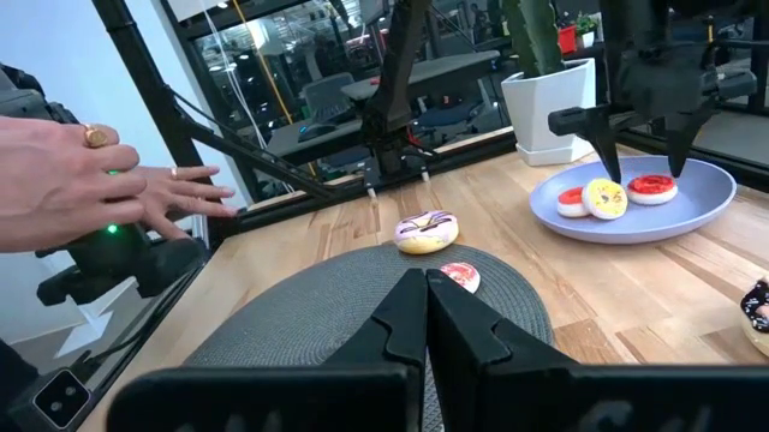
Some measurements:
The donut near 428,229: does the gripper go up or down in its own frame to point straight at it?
Down.
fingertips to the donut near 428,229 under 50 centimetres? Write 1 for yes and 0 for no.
1
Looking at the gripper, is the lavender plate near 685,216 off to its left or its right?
Right.
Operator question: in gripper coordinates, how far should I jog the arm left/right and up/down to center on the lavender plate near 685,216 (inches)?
Right by 11.1 inches, down by 3.1 inches.
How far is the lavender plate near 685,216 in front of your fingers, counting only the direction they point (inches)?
10.6 inches.
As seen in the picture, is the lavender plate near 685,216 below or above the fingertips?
Above.
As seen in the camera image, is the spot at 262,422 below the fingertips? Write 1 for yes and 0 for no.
1.
